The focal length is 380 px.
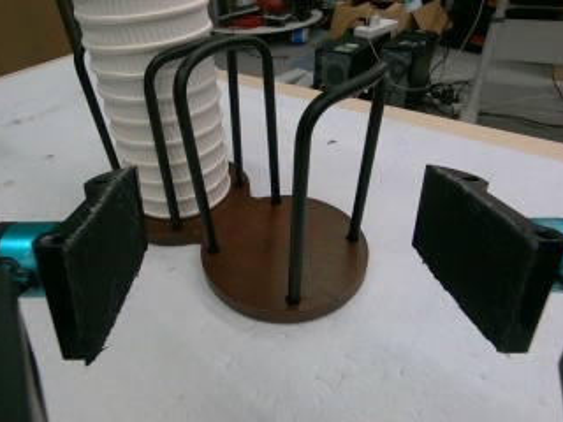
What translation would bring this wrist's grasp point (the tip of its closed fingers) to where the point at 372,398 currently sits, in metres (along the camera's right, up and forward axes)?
(0.044, -0.081, 0.073)

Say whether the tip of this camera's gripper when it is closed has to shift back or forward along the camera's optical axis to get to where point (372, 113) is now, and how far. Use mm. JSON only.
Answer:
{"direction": "forward", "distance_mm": 87}

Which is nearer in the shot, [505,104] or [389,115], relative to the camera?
[389,115]

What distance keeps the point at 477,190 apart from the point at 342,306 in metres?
0.143

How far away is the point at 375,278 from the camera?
0.799 ft

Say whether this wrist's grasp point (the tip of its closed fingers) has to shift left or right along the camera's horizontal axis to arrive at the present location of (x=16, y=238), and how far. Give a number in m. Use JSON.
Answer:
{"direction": "left", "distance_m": 0.056}

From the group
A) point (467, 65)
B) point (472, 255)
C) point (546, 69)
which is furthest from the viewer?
point (467, 65)

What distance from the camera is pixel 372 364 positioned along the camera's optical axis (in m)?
0.199

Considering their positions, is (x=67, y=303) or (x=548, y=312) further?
(x=548, y=312)

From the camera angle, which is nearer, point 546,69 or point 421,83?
point 421,83

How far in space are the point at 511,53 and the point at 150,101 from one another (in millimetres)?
1781

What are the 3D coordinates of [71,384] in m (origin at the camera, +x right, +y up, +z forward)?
(-0.108, -0.090, 0.187)

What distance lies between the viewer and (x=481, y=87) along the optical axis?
1.622 m

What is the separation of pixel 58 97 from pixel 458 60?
8.267ft

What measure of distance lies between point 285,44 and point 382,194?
2.758 metres

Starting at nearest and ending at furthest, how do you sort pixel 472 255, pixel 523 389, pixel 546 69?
1. pixel 472 255
2. pixel 523 389
3. pixel 546 69

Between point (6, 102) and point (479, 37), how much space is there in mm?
2801

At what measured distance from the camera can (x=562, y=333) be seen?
0.215 metres

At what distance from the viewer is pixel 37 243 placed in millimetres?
67

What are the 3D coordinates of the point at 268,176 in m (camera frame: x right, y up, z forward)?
(-0.012, 0.030, 0.332)

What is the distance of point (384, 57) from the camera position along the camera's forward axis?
5.374ft

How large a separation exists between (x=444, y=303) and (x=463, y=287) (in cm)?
14.6

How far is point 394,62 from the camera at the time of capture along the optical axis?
5.333ft

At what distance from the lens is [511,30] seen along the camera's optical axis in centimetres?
154.1

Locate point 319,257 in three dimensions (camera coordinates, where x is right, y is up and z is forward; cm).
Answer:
(2.3, -2.9, 24.0)

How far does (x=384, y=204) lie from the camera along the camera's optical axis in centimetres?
29.9

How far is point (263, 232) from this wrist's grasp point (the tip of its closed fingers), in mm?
147
